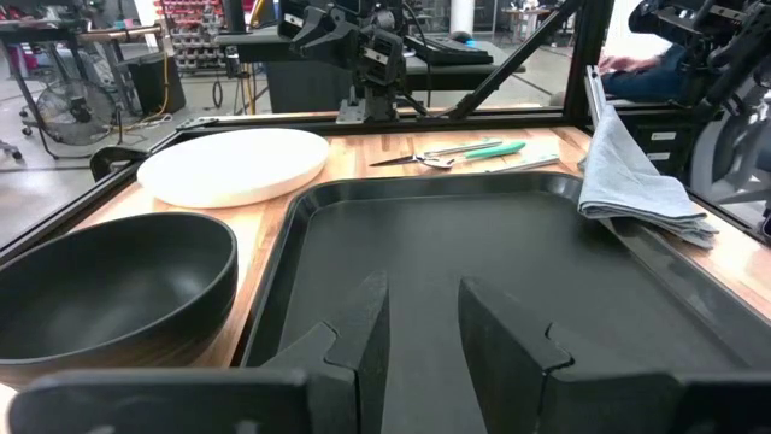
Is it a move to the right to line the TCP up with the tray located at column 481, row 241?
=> Yes
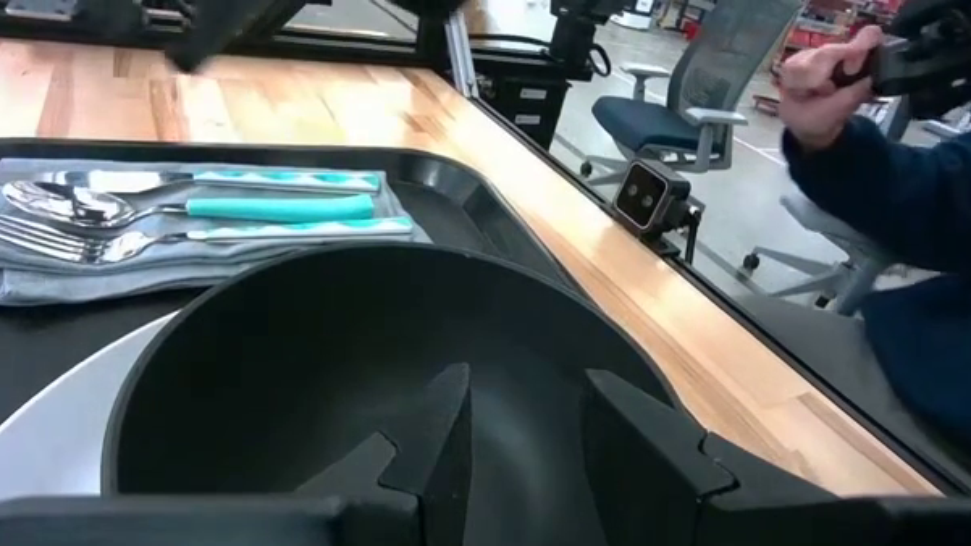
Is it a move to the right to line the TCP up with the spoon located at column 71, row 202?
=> No
